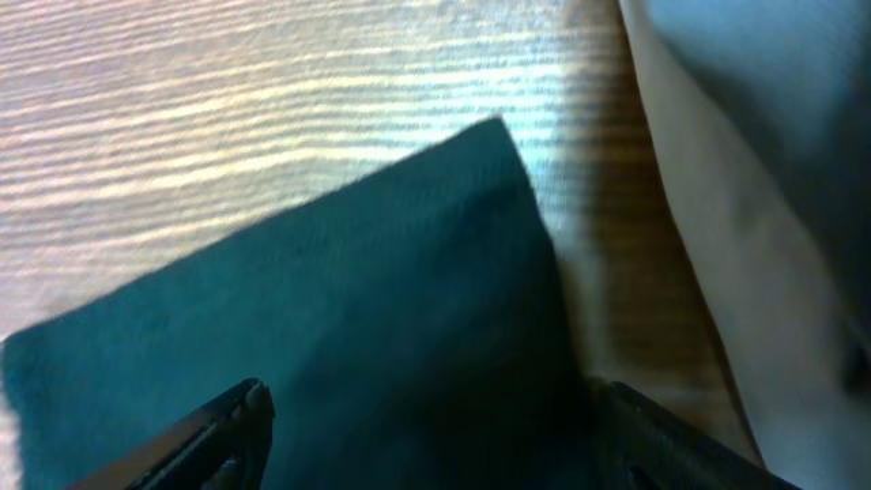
[request] Figure out the three-component gripper-frame offset to the black cloth @ column 376, row 301.
[reply] 0.6 in left / 0.3 in up / 1.2 in forward
[request] How far does the grey garment @ column 742, row 191 sit from the gripper fingertips?
[reply] Approximately 3.3 in
